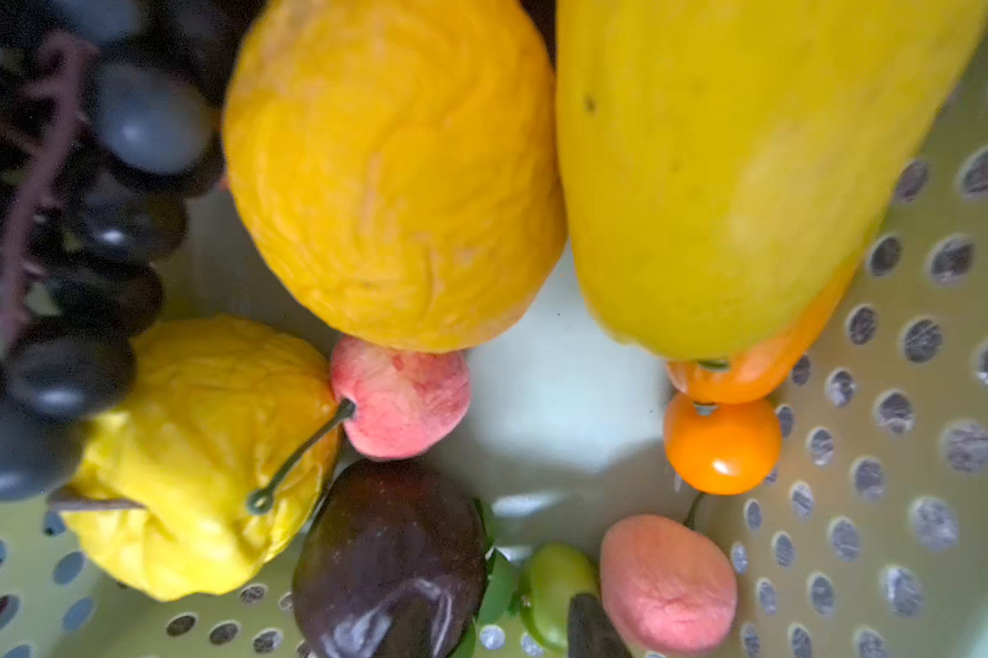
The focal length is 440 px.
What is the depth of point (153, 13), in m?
0.072
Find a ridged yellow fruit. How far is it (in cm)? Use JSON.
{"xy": [390, 150], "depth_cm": 6.6}
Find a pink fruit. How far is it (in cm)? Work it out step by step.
Pixel: (407, 389)
Edge pixels: (335, 394), (465, 412)
Size in pixels = sqrt((465 - 335)^2 + (412 - 394)^2) = 131 px
Real size: about 3.6 cm
Depth = focal length * real size / size in pixels = 440 * 3.6 / 131 = 12.1 cm
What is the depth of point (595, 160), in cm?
6.1
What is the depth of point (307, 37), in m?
0.067
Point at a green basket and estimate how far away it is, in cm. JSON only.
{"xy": [952, 400], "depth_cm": 8.2}
